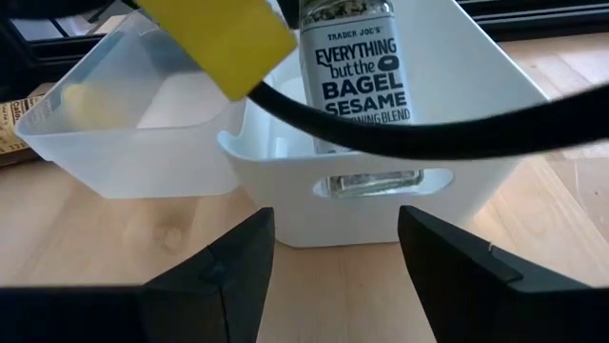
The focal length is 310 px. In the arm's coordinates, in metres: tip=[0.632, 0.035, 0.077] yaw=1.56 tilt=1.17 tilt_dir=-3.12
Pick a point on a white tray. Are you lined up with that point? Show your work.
White tray: at (376, 181)
Where the gripper would land if it went straight down: (335, 306)
Error right in the picture ≈ 0.022 m
Error up in the picture ≈ 0.029 m
Picture right, in the arm's axes = (cos(yaw), sin(yaw)) = (cos(1.56), sin(1.56)) = (0.011, 1.000)
Picture up, in the arm's axes = (-sin(yaw), cos(yaw)) = (-1.000, 0.011)
Move = error right × picture right + error up × picture up = 0.022 × (0.011, 1.000) + 0.029 × (-1.000, 0.011) = (-0.029, 0.022) m
Goal = tip + move = (0.632, 0.035) + (-0.029, 0.022) = (0.603, 0.057) m
Length of the move = √((-0.029)² + 0.022²) = 0.036 m
Lined up (within 0.02 m)? 0.036 ≥ 0.02, so no
